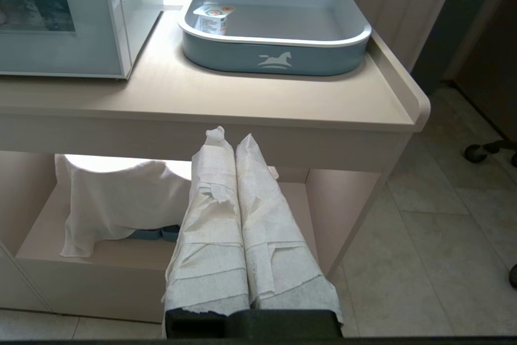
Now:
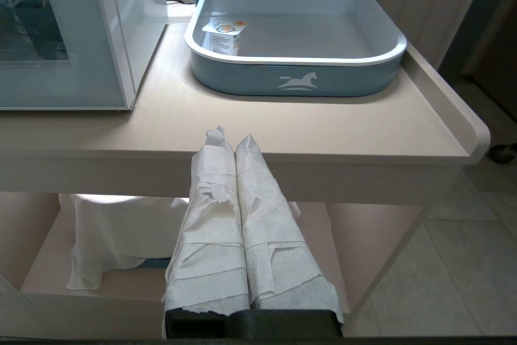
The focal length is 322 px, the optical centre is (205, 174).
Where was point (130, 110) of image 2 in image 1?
[126, 80]
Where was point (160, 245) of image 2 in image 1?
[150, 216]
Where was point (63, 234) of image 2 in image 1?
[57, 207]
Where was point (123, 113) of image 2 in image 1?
[120, 82]
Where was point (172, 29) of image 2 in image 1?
[167, 15]
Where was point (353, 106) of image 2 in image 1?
[322, 83]
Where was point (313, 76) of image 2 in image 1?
[288, 55]
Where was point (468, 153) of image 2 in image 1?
[413, 121]
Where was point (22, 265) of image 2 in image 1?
[18, 233]
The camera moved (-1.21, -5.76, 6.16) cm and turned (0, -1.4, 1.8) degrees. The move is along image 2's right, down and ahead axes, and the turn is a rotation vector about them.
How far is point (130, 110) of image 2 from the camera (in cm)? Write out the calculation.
Match in image 1: (126, 80)
Lens distortion: small
With the camera's turn undone = (126, 80) rotated by (0, 1.4, -1.8) degrees = (131, 83)
Disparity in y = 83 - 110 = -27 px
Pixels from centre = 83 - 174 = -91 px
Depth = (focal length * move down - pixels from centre * move ahead) / disparity = (322 * (-5.76) - (-91) * 6.16) / (-27) = (-1854.72 - (-560.56)) / (-27) = -1294.16 / (-27) = 47.9 cm
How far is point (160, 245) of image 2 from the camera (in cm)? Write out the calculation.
Match in image 1: (150, 216)
Lens distortion: small
With the camera's turn undone = (150, 216) rotated by (0, 1.4, -1.8) degrees = (159, 217)
Disparity in y = 217 - 245 = -28 px
Pixels from centre = 217 - 174 = 43 px
Depth = (focal length * move down - pixels from centre * move ahead) / disparity = (322 * (-5.76) - 43 * 6.16) / (-28) = (-1854.72 - 264.88) / (-28) = -2119.6 / (-28) = 75.7 cm
